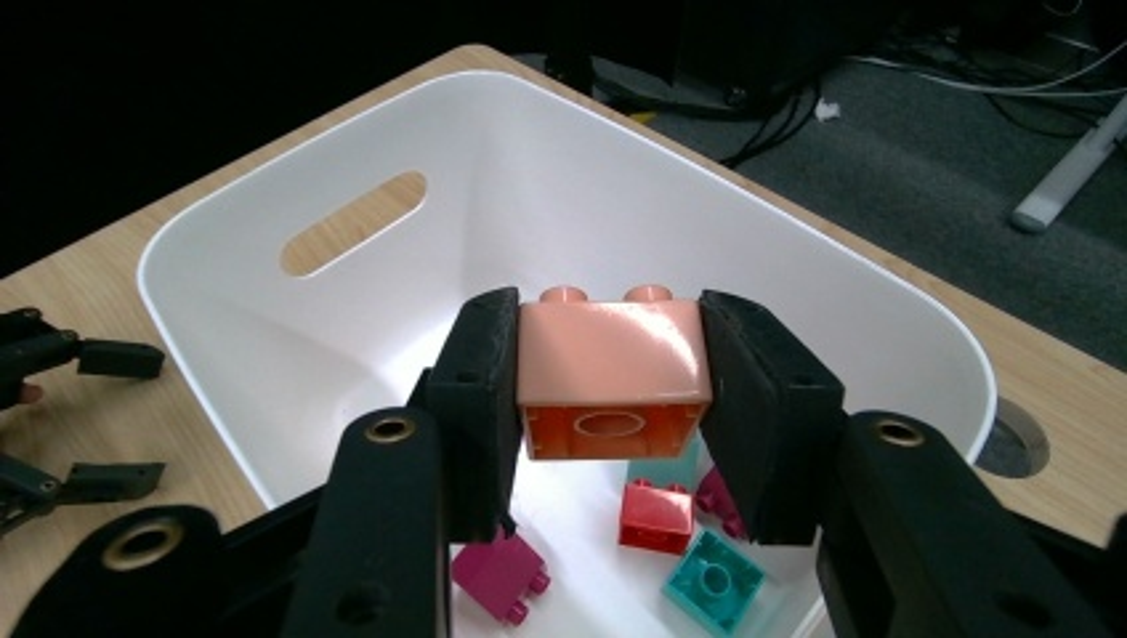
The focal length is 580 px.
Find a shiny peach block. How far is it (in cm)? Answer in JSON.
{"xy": [612, 365], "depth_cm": 9.9}
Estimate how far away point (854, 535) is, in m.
0.069
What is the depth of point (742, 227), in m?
0.221
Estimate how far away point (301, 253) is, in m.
0.419
